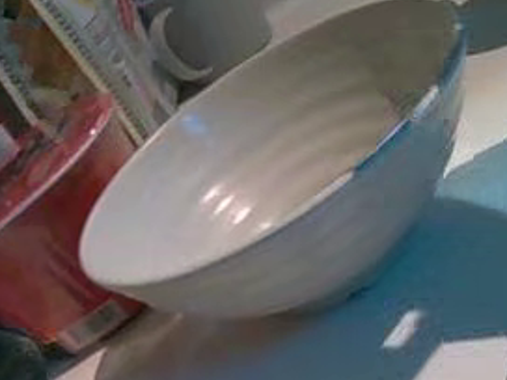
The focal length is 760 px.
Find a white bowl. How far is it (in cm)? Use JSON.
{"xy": [261, 205], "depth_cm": 34.5}
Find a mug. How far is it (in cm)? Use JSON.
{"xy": [202, 10], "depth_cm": 56.5}
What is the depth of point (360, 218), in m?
0.236
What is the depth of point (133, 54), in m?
0.547
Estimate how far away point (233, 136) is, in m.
0.354
